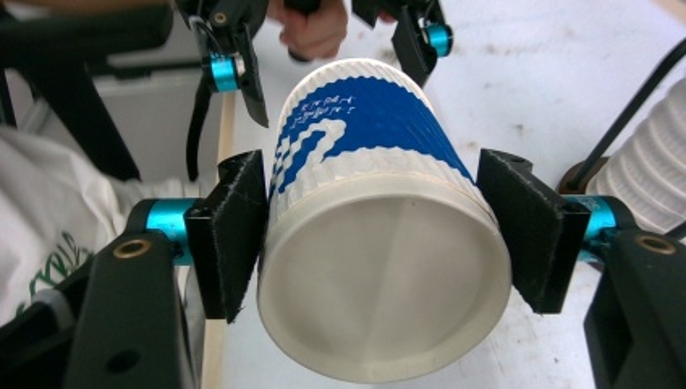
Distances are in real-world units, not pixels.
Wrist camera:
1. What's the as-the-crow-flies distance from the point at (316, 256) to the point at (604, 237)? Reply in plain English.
Just about 60 mm.
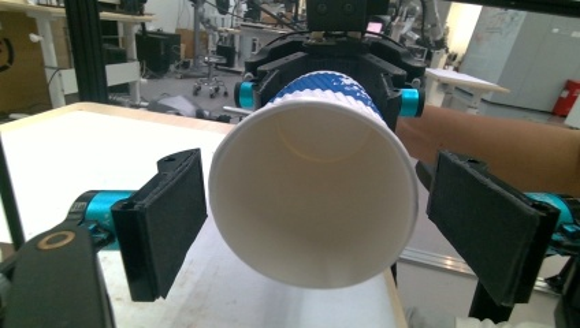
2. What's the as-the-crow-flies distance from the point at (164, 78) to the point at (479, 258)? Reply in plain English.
Just about 4137 mm.
